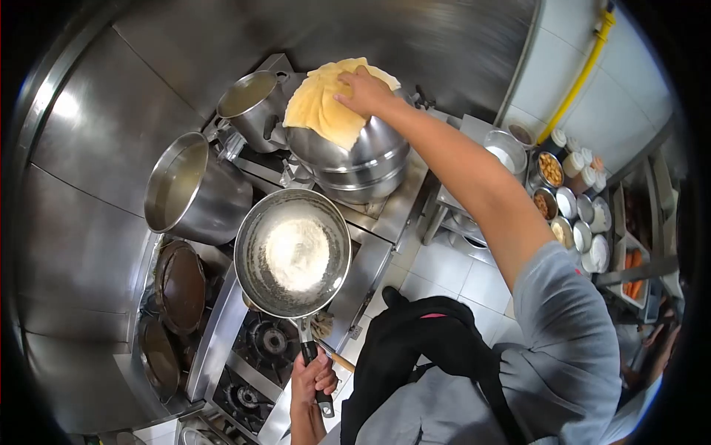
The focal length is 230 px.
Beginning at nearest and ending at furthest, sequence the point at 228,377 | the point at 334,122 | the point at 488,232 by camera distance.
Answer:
the point at 488,232 < the point at 334,122 < the point at 228,377

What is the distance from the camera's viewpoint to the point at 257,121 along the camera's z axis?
2.329 feet

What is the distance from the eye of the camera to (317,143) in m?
0.618

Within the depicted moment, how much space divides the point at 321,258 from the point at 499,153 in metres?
0.735

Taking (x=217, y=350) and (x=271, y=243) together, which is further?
(x=217, y=350)

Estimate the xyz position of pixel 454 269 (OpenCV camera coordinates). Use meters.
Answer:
(0.666, 0.250, 1.288)

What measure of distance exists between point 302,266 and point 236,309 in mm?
550

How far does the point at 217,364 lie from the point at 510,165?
151.9 centimetres

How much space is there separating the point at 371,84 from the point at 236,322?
38.01 inches

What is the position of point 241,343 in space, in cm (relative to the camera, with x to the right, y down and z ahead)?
(-45.5, 49.7, 82.0)

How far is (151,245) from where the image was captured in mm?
756

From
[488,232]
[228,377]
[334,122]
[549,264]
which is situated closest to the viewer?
[549,264]

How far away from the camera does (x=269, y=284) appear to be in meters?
0.507

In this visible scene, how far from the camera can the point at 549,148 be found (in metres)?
0.578

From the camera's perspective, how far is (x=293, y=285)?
497 mm

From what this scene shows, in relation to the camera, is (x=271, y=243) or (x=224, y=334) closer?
(x=271, y=243)

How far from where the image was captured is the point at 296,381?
340 mm

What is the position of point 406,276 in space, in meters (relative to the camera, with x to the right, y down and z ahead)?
(0.381, 0.307, 1.411)

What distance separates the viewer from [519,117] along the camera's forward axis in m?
0.603

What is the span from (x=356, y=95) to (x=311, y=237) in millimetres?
326

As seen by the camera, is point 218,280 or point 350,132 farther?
point 218,280

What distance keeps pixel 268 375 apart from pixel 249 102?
1.078 m

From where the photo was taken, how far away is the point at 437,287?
129.9 centimetres
